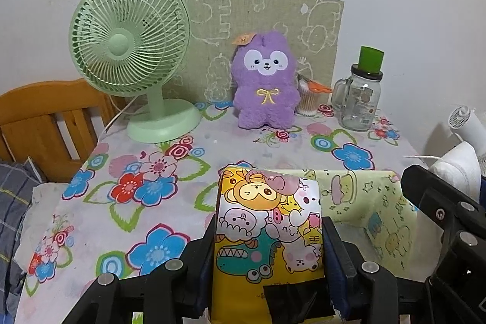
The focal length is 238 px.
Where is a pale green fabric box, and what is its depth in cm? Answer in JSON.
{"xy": [383, 210], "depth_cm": 25.2}
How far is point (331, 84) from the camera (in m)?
0.589
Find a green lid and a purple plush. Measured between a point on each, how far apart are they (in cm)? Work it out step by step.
Green lid: pixel (371, 60), depth ~ 42.2 cm
Purple plush: pixel (266, 83), depth ~ 45.1 cm
Offset across the image ~ 22.1 cm
Depth offset = 45.1 - 42.2 = 2.9 cm
Distance = sqrt(offset across the image**2 + depth offset**2) = sqrt(22.1**2 + 2.9**2) = 22.3 cm
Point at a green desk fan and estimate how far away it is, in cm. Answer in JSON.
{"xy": [131, 40], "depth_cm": 27.1}
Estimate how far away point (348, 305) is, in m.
0.063
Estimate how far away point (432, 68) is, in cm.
56.6
